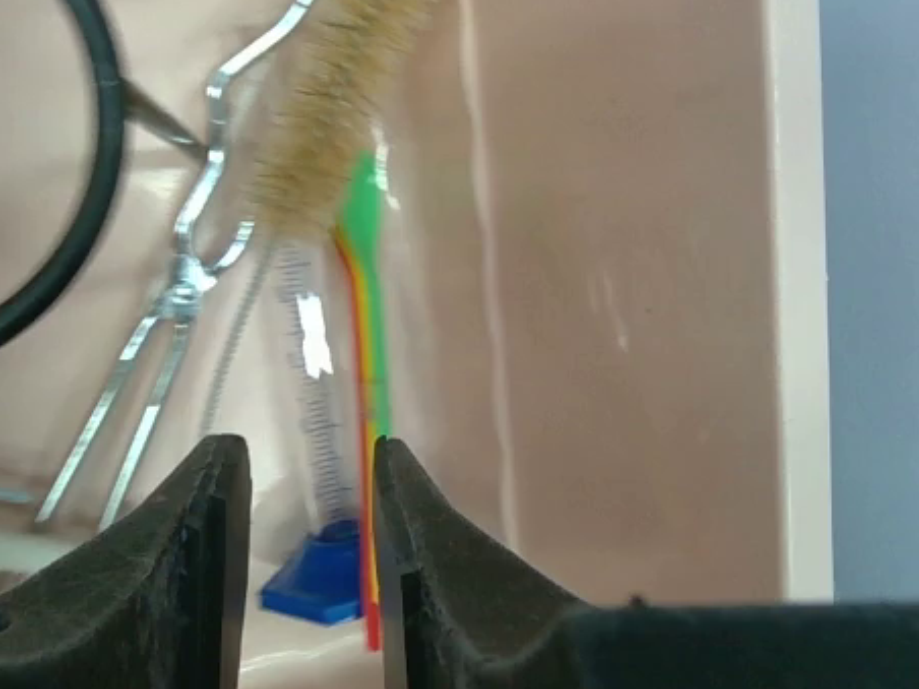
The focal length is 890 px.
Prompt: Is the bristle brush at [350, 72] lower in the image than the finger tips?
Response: no

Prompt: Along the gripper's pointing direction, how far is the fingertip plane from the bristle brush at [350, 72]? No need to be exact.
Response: 11 centimeters

